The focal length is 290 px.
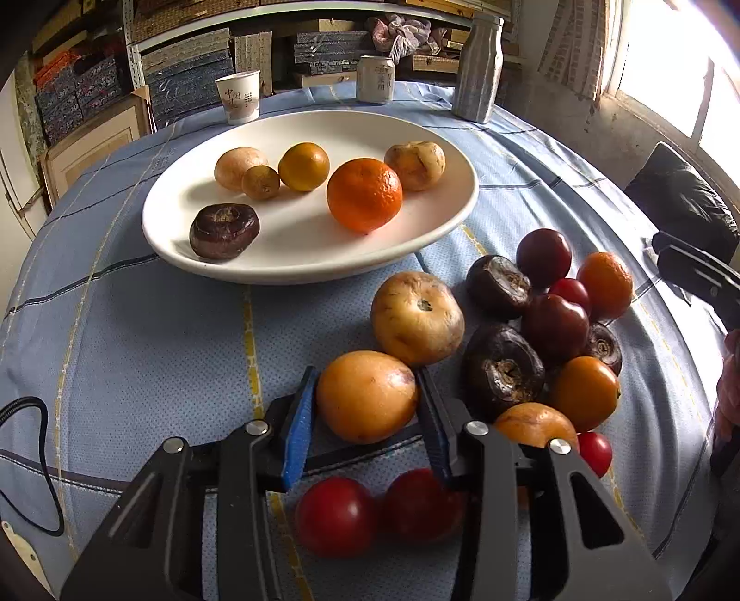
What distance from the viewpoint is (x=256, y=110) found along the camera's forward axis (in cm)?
34.9

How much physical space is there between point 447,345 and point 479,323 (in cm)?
4.1

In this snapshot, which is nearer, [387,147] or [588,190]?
[387,147]

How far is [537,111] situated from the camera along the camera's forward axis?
1.093 m

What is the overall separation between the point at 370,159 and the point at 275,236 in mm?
75

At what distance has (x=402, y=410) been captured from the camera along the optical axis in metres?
0.099

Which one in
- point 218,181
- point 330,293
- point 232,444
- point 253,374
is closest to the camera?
point 232,444

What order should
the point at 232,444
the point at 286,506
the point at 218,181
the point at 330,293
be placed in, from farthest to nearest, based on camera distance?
the point at 218,181
the point at 330,293
the point at 286,506
the point at 232,444

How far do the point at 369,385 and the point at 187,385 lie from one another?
95 millimetres

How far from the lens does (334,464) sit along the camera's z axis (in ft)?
0.344

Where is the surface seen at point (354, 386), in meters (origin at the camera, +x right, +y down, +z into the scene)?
(-0.004, 0.029, 0.099)

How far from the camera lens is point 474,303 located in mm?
154

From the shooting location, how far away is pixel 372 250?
0.164 metres

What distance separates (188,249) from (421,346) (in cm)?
14.4

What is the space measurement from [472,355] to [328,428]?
7.1 centimetres

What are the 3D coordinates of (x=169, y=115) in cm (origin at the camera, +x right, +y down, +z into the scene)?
(-85.0, -81.9, 80.1)

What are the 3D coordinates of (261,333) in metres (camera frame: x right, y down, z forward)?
(-0.054, 0.015, 0.140)

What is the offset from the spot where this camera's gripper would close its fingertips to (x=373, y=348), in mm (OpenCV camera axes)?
(4, -13, 7)

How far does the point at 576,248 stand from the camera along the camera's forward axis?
19.6 cm

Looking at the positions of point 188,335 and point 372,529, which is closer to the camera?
point 372,529

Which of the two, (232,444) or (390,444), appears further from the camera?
(390,444)

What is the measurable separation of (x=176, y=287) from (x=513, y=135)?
504mm

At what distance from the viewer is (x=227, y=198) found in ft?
0.649

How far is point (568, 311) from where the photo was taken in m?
0.115

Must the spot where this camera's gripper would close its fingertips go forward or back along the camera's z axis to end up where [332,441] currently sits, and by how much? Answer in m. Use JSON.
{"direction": "back", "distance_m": 0.019}

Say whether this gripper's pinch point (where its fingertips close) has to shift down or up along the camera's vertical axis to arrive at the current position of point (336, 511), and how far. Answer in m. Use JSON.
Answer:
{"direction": "down", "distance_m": 0.031}

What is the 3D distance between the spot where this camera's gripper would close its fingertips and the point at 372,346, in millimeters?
17
